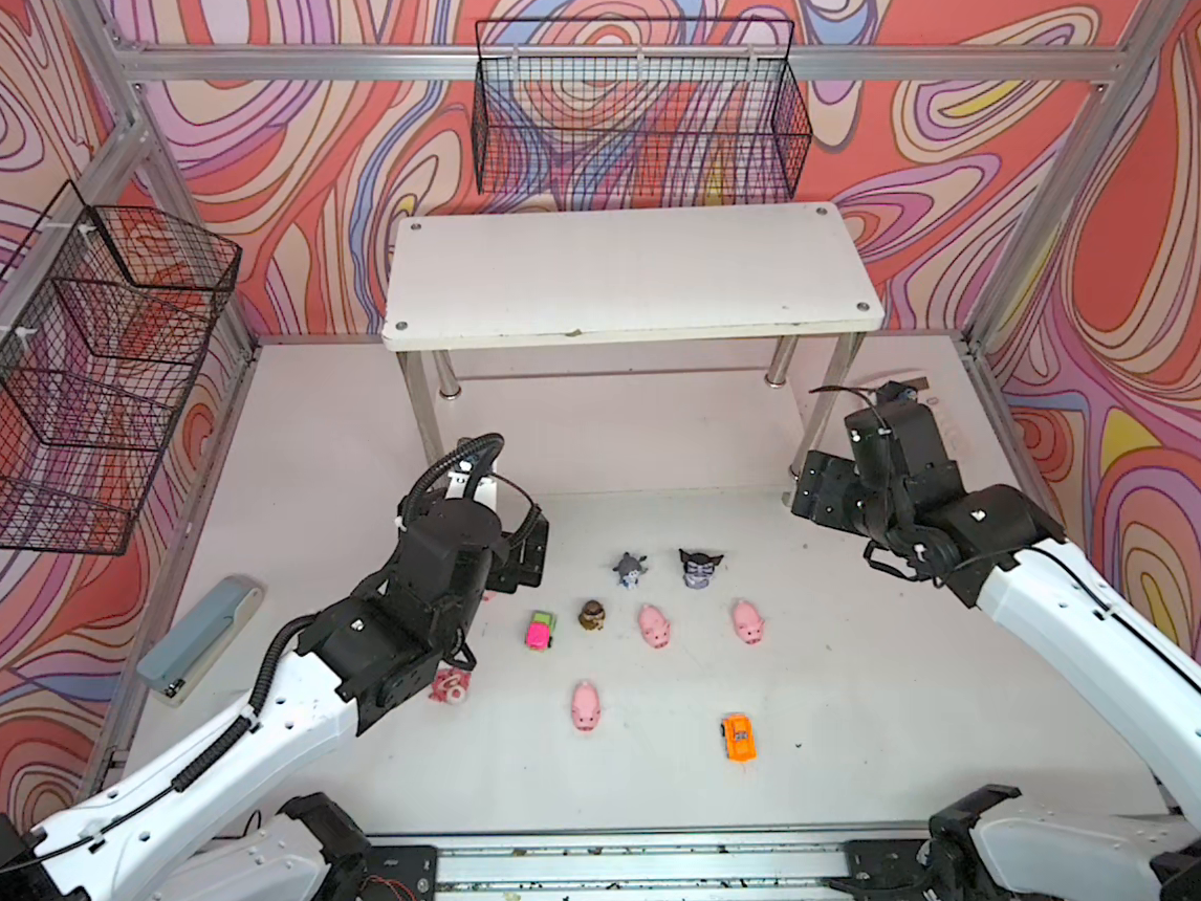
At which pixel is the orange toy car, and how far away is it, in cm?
(736, 729), 82.4 cm
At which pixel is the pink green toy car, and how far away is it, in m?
(539, 630), 0.898 m
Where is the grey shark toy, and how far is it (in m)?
(629, 569), 0.937 m
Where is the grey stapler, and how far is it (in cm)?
(206, 631), 87.0 cm
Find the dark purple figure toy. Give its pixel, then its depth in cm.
(698, 567), 91.8 cm
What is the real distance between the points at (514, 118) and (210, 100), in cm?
37.8
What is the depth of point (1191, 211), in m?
0.84
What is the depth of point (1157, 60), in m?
0.89
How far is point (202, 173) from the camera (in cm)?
102.9
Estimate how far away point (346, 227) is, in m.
1.11
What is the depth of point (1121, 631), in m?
0.48
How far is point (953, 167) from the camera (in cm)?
105.3
